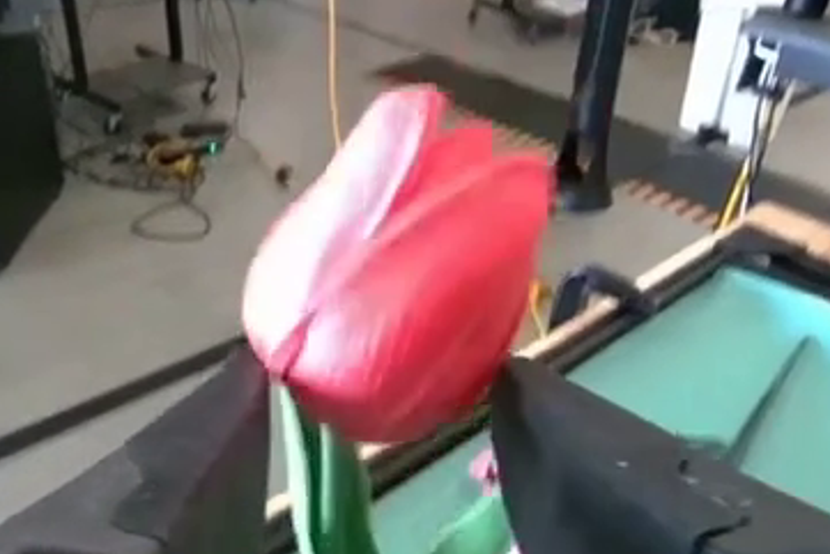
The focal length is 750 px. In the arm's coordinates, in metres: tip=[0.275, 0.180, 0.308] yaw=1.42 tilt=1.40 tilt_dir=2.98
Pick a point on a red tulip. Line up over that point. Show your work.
Red tulip: at (401, 260)
Spot straight below the gripper: (383, 385)
Offset right in the picture ≈ 0.001 m
Offset up in the picture ≈ -0.002 m
Picture right, in the arm's axes = (cos(yaw), sin(yaw)) = (cos(1.42), sin(1.42)) = (0.150, 0.989)
Picture up, in the arm's axes = (-sin(yaw), cos(yaw)) = (-0.989, 0.150)
Move = offset right × picture right + offset up × picture up = 0.001 × (0.150, 0.989) + (-0.002) × (-0.989, 0.150) = (0.002, 0.001) m
Goal = tip + move = (0.275, 0.180) + (0.002, 0.001) = (0.277, 0.181) m
Length of the move = √(0.002² + 0.001²) = 0.002 m
Already lined up (within 0.02 m)? 0.002 < 0.02, so yes
